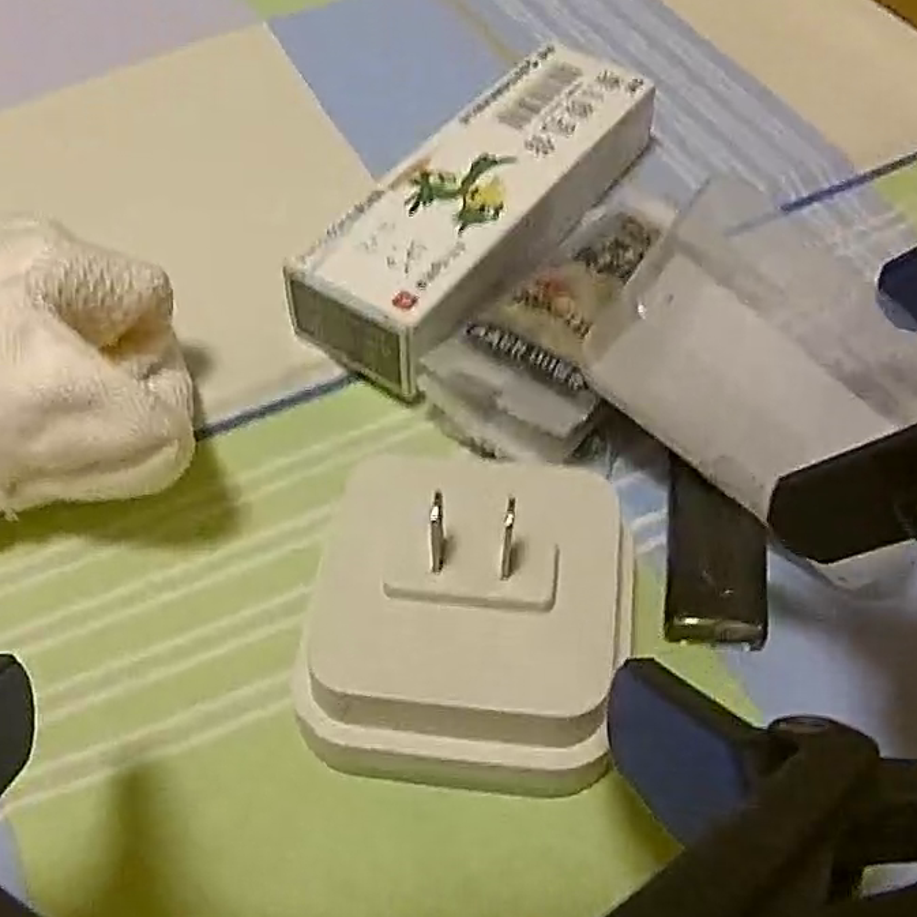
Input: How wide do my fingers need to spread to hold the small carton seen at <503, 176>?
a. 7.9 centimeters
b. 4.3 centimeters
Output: b.
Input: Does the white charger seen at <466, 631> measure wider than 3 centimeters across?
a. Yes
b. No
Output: a.
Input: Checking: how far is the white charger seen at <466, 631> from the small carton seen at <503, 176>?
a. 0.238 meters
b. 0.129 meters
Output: b.
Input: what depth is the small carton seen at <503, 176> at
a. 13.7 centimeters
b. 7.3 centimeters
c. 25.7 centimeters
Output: c.
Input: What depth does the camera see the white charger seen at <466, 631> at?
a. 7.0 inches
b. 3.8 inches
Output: a.
